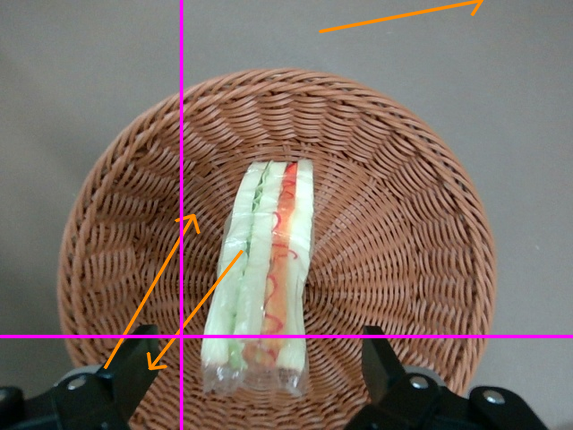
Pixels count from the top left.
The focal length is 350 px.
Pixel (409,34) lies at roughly 10.4 inches from the camera.
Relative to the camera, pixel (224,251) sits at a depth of 7.6 inches.
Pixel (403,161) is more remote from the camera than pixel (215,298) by 2.6 inches.
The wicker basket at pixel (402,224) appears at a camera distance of 10.7 inches.
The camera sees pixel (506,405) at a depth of 3.6 inches.
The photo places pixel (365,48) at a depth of 10.4 inches.
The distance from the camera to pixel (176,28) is 10.2 inches.
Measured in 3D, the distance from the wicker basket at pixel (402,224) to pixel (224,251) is 5.8 inches.
